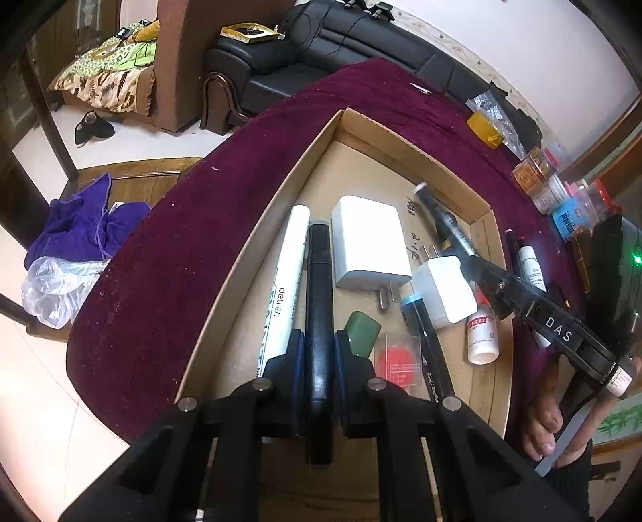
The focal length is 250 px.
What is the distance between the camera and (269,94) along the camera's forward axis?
2.874ft

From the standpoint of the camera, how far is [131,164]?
0.419 meters

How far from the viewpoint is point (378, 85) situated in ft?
1.154

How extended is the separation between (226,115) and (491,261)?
1322 millimetres

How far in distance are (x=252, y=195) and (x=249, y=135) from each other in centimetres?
7.1

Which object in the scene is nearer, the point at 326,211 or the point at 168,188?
the point at 326,211

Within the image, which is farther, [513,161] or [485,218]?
[513,161]

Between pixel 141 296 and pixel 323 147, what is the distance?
185 mm

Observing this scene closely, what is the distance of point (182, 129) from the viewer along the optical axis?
1.076m

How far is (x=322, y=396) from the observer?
3.96 inches

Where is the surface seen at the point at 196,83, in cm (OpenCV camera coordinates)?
(-62.2, -94.9, 86.8)

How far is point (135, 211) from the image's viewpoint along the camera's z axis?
0.375m

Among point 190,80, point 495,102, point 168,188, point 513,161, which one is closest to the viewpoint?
point 168,188

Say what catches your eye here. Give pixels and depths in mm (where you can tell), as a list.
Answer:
- cardboard tray [280,209]
- long white marker [286,277]: 132 mm
- large white charger [371,241]: 147 mm
- black marker [318,305]: 128 mm
- red disc [399,361]: 132 mm
- small white bottle [481,337]: 157 mm

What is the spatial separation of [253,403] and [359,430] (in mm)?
33

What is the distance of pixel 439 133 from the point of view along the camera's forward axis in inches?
13.86

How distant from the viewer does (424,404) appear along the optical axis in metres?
0.067

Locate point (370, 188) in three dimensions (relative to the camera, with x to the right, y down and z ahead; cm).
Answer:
(4.7, -7.4, 21.3)
